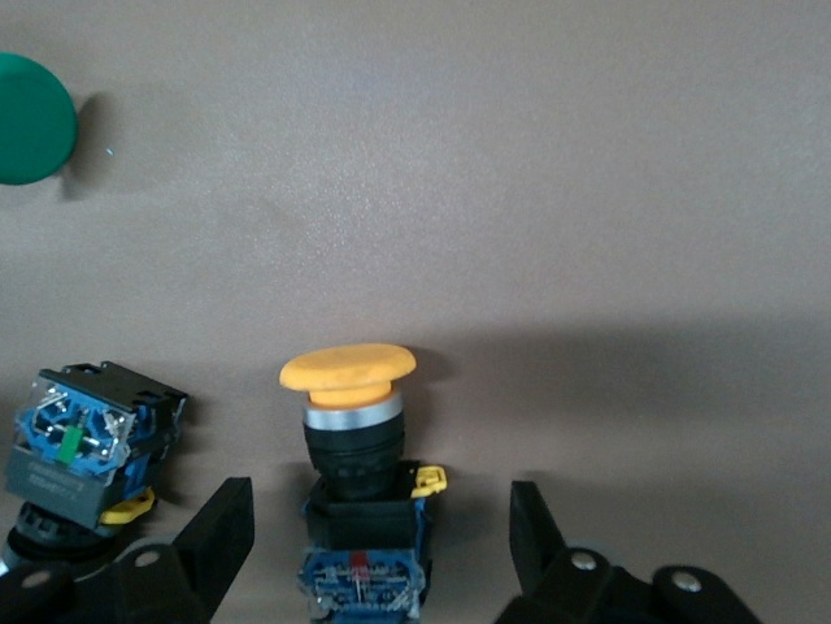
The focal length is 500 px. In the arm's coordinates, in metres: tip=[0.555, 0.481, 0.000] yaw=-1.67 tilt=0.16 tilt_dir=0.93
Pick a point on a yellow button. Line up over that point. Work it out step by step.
Yellow button: pixel (349, 443)
Spot straight below the gripper: (385, 497)
Error right in the image ≈ -0.004 m
Error up in the image ≈ 0.025 m
Image right, in the arm's axes = (cos(yaw), sin(yaw)) = (cos(-1.67), sin(-1.67)) = (-0.099, -0.995)
Image up, in the arm's axes = (-sin(yaw), cos(yaw)) = (0.995, -0.099)
Move = error right * image right + error up * image up = -0.004 * (-0.099, -0.995) + 0.025 * (0.995, -0.099) = (0.025, 0.002) m
New position = tip + move = (0.555, 0.481) + (0.025, 0.002) = (0.580, 0.483) m
Distance to move = sqrt(0.025^2 + 0.002^2) = 0.025 m
Lined up already (within 0.02 m)? 0.025 >= 0.02, so no
